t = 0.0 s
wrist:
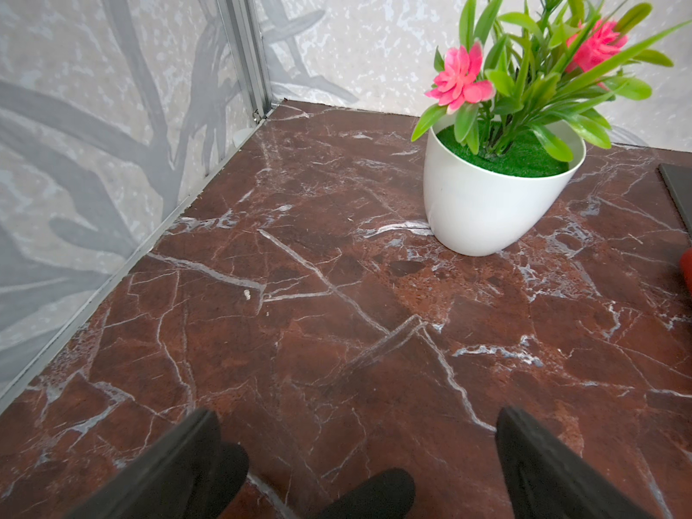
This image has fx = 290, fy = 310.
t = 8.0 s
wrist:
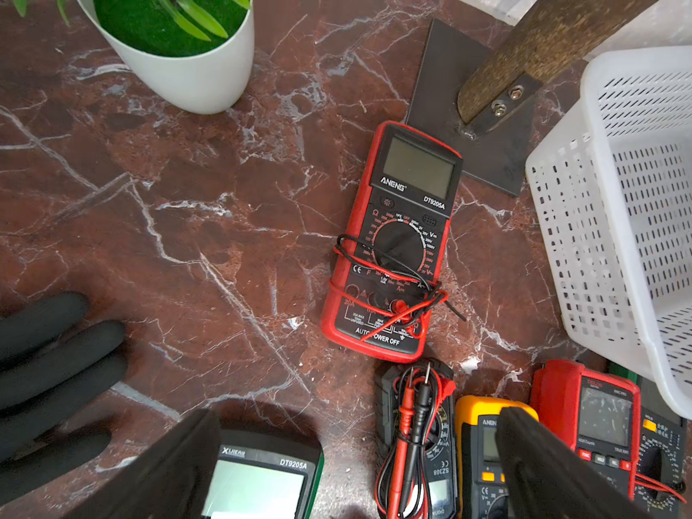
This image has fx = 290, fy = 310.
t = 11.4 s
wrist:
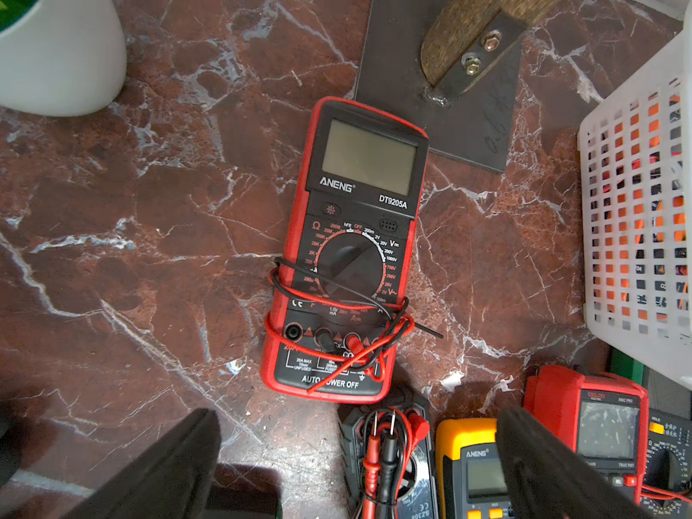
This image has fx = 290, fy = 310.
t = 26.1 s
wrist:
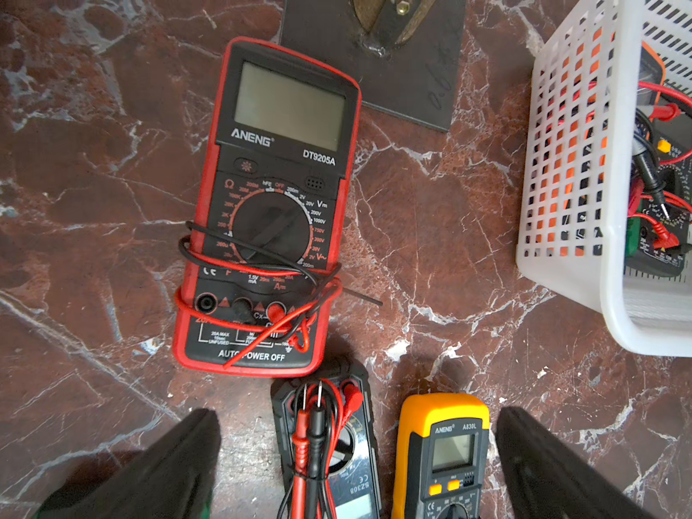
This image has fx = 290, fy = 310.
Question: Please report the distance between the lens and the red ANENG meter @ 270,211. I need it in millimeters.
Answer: 175

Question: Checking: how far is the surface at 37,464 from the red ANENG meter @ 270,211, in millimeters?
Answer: 193

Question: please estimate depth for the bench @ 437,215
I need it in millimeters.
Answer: 242

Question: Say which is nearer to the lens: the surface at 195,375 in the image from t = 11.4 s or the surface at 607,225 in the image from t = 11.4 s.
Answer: surface at 195,375 in the image from t = 11.4 s

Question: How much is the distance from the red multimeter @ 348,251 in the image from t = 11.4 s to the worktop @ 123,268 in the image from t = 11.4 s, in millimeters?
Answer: 147

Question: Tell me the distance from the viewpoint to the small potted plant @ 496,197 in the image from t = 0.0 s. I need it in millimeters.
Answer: 170

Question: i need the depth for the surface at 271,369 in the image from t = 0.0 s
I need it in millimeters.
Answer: 183

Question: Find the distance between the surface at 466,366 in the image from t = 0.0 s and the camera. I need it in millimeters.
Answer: 179

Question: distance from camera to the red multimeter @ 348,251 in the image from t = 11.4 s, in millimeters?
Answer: 191

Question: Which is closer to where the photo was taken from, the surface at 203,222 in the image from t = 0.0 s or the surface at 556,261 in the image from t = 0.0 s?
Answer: surface at 556,261 in the image from t = 0.0 s

